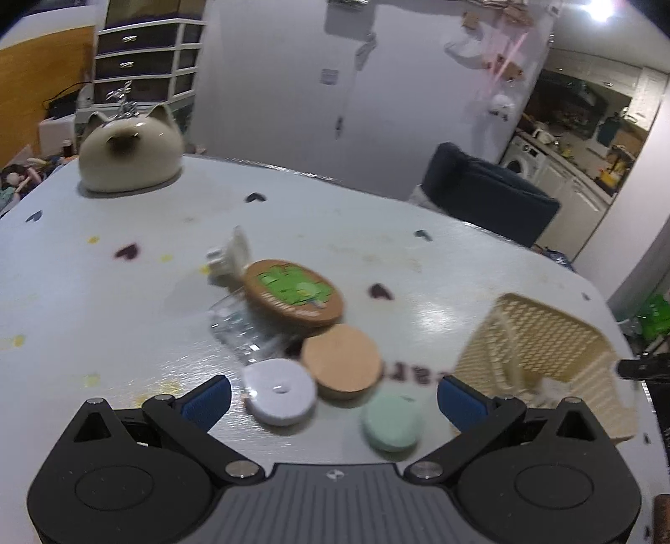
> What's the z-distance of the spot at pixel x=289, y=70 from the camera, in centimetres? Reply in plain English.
I'd estimate 82.1 centimetres.
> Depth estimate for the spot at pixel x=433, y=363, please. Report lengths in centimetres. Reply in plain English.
Depth: 30.0 centimetres.
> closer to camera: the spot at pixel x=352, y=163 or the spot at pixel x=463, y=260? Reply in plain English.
Should be the spot at pixel x=463, y=260.
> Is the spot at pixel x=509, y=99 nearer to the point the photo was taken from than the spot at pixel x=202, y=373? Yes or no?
no
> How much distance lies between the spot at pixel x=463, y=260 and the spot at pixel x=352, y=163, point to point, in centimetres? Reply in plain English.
Around 76.4 centimetres.
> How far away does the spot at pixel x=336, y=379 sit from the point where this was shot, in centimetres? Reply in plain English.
That's 24.2 centimetres.
